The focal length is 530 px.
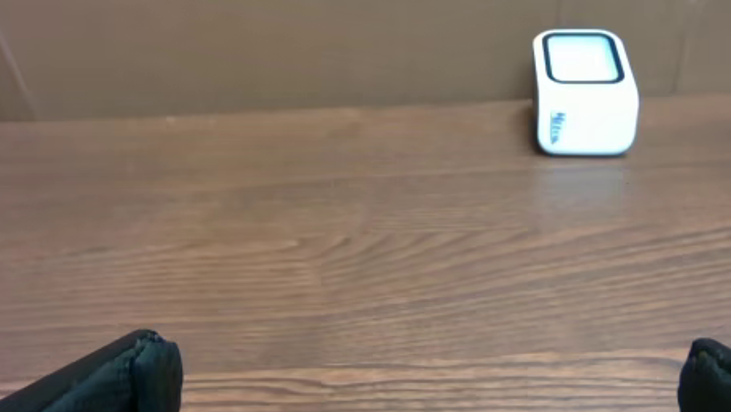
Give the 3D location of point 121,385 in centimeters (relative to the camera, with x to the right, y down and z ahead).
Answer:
(-3.7, 2.8, 8.7)

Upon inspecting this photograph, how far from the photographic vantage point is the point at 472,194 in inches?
17.35

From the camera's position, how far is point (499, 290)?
13.50 inches

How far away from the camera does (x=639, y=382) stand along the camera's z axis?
273mm

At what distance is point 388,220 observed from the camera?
421 millimetres

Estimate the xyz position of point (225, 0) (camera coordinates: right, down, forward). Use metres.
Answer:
(-0.154, -0.228, 0.589)

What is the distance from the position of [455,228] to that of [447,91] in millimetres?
263

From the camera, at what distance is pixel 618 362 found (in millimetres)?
285

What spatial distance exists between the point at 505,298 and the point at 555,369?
6.0 centimetres

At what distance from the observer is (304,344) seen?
1.064 feet

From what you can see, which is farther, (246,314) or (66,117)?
(66,117)

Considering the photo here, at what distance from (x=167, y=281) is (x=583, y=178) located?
13.53 inches

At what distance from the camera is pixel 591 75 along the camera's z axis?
18.27 inches

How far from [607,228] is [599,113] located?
0.124m

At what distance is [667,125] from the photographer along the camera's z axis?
1.682ft

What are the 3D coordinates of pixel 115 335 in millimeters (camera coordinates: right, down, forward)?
(-153, 79, 348)

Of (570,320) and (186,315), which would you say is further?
(186,315)

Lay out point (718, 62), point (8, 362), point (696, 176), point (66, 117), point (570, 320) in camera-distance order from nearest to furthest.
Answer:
point (570, 320) → point (8, 362) → point (696, 176) → point (718, 62) → point (66, 117)

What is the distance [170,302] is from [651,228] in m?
0.349

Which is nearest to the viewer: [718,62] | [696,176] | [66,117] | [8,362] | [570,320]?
[570,320]

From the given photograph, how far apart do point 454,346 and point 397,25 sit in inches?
15.48

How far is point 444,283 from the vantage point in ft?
1.164

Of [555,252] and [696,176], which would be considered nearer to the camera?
[555,252]
